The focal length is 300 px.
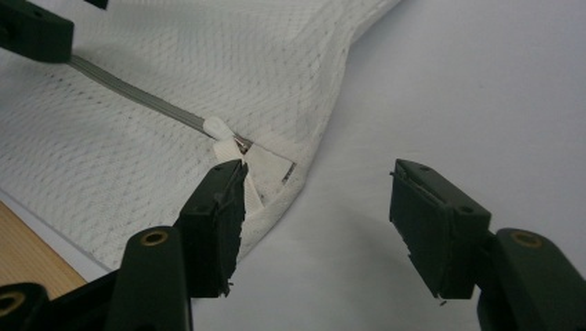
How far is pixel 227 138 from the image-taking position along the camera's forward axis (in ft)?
0.509

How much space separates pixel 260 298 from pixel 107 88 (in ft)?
0.546

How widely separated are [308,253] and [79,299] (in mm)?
79

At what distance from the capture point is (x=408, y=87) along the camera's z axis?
15.9cm

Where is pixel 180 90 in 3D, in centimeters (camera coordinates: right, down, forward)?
(-6.9, -4.6, 18.3)

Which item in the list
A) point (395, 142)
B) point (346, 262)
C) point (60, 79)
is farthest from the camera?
point (60, 79)

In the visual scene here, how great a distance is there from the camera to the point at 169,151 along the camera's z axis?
0.525ft

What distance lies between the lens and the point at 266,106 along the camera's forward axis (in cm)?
16.4

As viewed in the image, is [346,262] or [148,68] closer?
[346,262]

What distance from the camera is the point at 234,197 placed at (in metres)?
0.083

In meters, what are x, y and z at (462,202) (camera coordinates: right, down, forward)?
(0.040, 0.009, 0.071)

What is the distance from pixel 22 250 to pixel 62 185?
0.036 meters

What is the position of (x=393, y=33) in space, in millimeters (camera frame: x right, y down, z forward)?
(61, -80, 181)

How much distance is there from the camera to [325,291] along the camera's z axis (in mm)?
114

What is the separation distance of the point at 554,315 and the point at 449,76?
0.139m

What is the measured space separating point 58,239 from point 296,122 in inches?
5.10

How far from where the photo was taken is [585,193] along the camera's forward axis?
12.0 centimetres

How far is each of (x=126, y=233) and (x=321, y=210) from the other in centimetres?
9.1

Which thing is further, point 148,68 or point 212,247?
point 148,68

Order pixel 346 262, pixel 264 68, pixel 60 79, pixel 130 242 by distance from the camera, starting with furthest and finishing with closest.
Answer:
pixel 60 79
pixel 264 68
pixel 346 262
pixel 130 242

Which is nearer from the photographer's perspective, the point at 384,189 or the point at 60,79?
the point at 384,189

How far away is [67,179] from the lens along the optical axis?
15.7 cm

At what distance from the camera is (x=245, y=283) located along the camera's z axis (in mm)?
119
